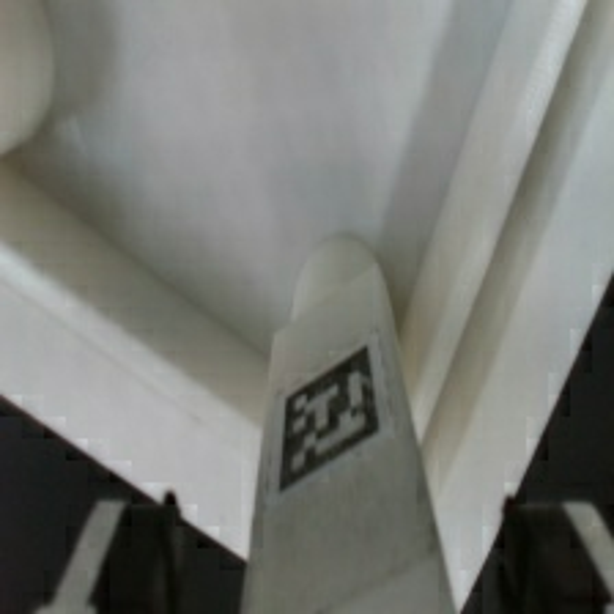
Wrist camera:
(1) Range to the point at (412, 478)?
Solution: 6.7 centimeters
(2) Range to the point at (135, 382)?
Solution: 12.2 centimeters
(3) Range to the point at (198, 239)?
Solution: 13.9 centimeters
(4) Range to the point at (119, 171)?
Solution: 13.4 centimeters
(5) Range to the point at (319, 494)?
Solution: 7.2 centimeters
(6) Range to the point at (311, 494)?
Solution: 7.3 centimeters
